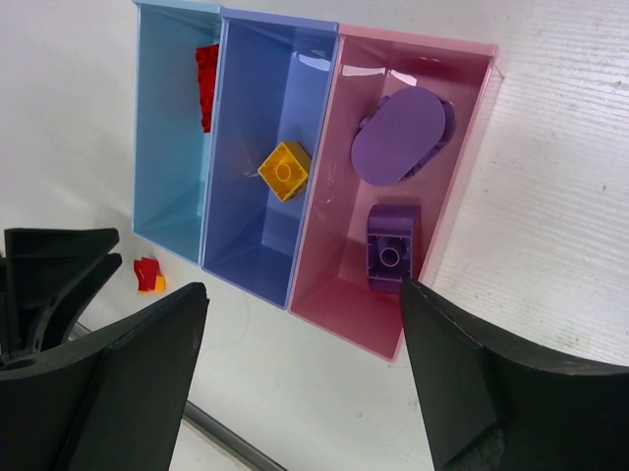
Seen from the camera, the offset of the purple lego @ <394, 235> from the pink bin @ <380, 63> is 11 millimetres right, 104 millimetres down and 13 millimetres forward.
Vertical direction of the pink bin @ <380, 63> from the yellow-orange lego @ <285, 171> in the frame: up
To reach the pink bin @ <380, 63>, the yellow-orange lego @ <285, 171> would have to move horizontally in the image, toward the right.
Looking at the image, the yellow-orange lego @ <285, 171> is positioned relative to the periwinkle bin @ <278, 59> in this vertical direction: down.
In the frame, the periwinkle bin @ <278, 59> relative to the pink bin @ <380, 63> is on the left.
